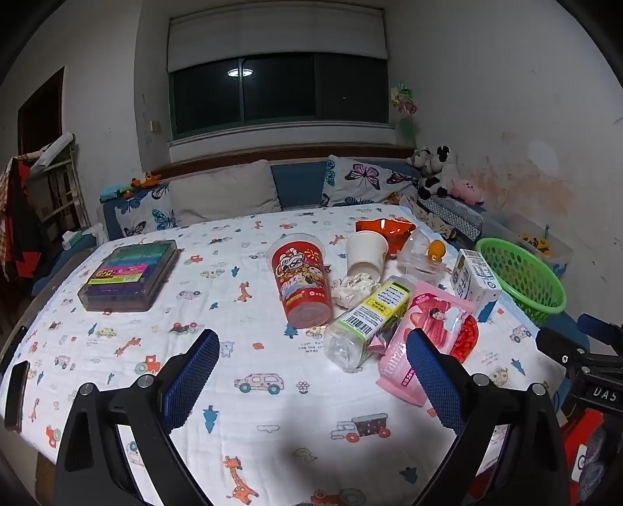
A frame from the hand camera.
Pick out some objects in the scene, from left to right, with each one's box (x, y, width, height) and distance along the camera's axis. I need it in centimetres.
- clear plastic case: [78, 240, 102, 72], 34.5 cm
- butterfly print pillow: [114, 184, 63, 53], 115.2 cm
- red plastic cup: [268, 233, 64, 96], 31.8 cm
- butterfly print pillow: [320, 155, 99, 52], 128.8 cm
- clear plastic bottle: [323, 276, 91, 96], 22.7 cm
- crumpled white tissue: [331, 273, 49, 36], 30.7 cm
- white paper cup: [346, 230, 42, 51], 36.8 cm
- pink snack package: [377, 281, 98, 125], 22.7 cm
- panda plush toy: [407, 145, 49, 55], 131.5 cm
- white medicine box: [451, 249, 51, 73], 28.1 cm

